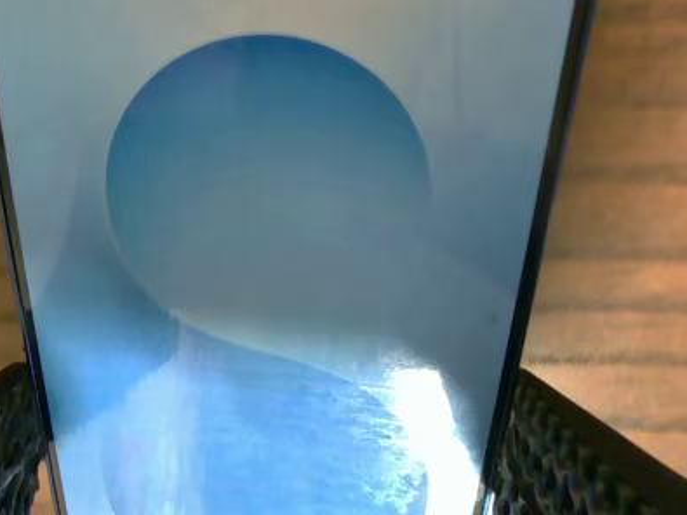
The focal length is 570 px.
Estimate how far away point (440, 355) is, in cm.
8.7
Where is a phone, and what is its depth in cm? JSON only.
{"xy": [279, 60], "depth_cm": 7.3}
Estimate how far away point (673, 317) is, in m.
0.089
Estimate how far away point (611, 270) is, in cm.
8.7
